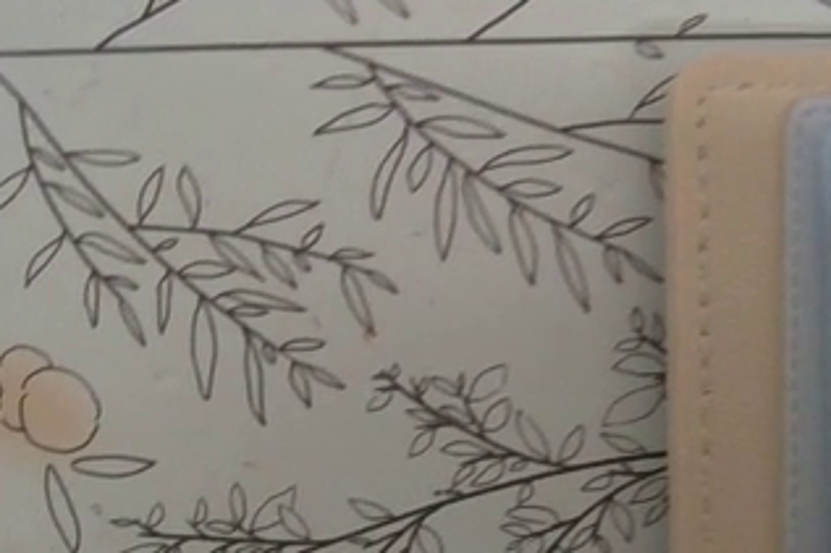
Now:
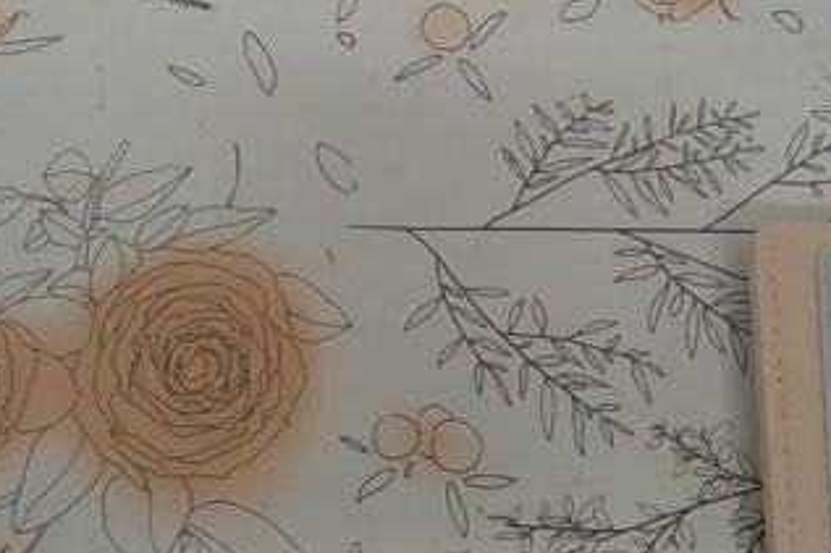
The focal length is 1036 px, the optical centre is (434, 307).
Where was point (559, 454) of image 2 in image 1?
[223, 422]
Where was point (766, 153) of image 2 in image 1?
out of view
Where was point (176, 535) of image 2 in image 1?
out of view
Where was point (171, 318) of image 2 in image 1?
out of view
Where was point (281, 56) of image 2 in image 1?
out of view
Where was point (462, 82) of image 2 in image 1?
out of view
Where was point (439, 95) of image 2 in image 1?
out of view
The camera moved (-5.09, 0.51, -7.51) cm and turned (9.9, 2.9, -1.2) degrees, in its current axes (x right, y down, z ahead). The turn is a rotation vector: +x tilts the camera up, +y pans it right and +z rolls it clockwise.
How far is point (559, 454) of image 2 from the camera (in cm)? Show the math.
Same point in image 1: (223, 422)
Lens distortion: small
Without the rotation = (223, 422) rotated by (-9.9, -2.9, 1.2) degrees = (155, 606)
Disparity in x = 155 − 559 = -404 px
Pixels from centre = 155 − 434 = -279 px
Depth = (focal length × move right − pixels from centre × move ahead) ÷ disparity = (1036 × (-5.09) − (-279) × (-7.51)) ÷ (-404) = (-5273.24 − 2095.29) ÷ (-404) = -7368.53 ÷ (-404) = 18.2 cm
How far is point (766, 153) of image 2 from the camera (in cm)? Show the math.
Same point in image 1: out of view, so can't triangulate
Depth by eye ≈ 19.2 cm
